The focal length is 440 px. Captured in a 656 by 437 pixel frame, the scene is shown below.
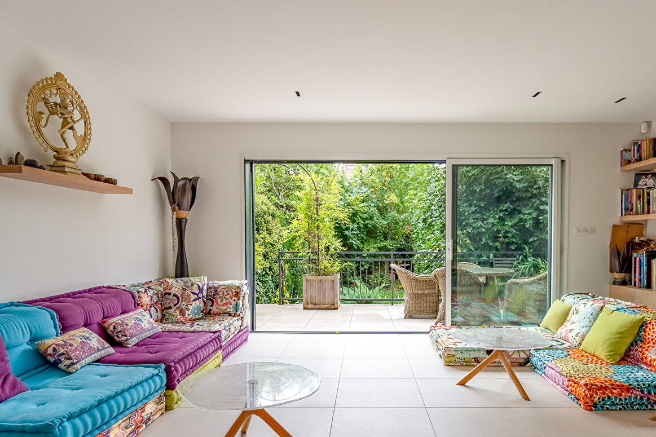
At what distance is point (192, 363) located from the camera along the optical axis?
3343 millimetres

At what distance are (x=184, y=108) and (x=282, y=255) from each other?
12.6 feet

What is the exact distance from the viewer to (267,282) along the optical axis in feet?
27.4

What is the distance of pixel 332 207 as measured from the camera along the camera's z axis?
798cm

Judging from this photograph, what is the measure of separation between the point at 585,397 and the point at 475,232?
2534mm

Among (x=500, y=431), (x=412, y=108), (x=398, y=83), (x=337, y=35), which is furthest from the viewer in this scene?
(x=412, y=108)

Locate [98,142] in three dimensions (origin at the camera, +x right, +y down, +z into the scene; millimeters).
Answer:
(-1984, -650, 4058)

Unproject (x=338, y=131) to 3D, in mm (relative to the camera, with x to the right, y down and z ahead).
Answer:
(146, -1024, 5316)

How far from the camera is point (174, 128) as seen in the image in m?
5.51

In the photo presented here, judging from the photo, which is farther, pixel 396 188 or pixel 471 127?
pixel 396 188

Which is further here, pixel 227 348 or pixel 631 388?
pixel 227 348

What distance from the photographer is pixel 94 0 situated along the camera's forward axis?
2696mm

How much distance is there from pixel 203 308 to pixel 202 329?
2.32 ft

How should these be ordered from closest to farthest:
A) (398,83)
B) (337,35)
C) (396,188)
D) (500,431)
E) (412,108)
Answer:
(500,431), (337,35), (398,83), (412,108), (396,188)

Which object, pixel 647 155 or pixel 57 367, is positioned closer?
pixel 57 367

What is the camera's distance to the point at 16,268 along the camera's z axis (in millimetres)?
3078

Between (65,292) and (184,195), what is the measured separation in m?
1.82

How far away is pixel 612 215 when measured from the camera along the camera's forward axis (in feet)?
16.5

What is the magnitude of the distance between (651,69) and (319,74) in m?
2.69

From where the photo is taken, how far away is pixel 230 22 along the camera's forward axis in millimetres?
2911

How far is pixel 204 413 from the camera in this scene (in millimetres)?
2990

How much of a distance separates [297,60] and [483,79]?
5.22ft

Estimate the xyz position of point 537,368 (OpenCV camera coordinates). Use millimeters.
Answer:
(1898, 1359, 3730)
